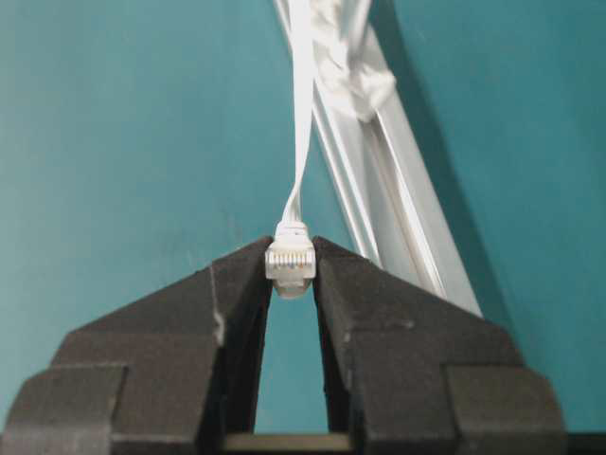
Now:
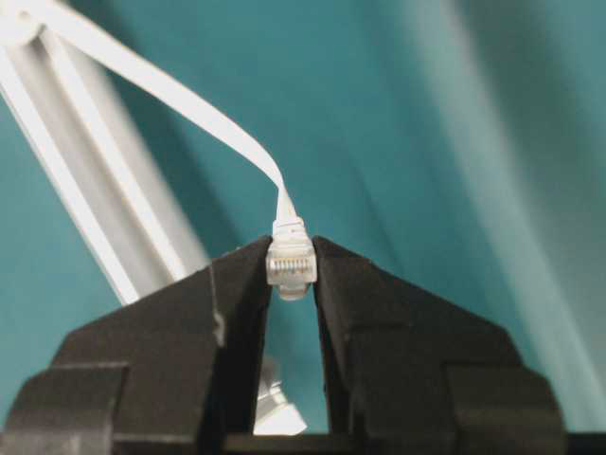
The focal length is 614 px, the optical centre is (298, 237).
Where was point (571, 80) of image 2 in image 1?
out of view
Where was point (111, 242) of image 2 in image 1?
hidden
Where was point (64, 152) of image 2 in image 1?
[369, 211]
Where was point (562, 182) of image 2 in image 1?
out of view
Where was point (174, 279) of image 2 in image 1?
hidden
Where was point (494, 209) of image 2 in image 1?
out of view
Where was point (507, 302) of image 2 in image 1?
out of view
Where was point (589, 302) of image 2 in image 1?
out of view
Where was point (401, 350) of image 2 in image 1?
on the gripper
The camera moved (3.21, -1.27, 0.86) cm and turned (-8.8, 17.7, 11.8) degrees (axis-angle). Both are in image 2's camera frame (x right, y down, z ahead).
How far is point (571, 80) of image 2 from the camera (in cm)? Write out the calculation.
Same point in image 1: out of view, so can't triangulate
Depth ≈ 28.8 cm
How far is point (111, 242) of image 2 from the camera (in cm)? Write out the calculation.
Same point in image 1: hidden, so can't triangulate
Depth ≈ 21.7 cm
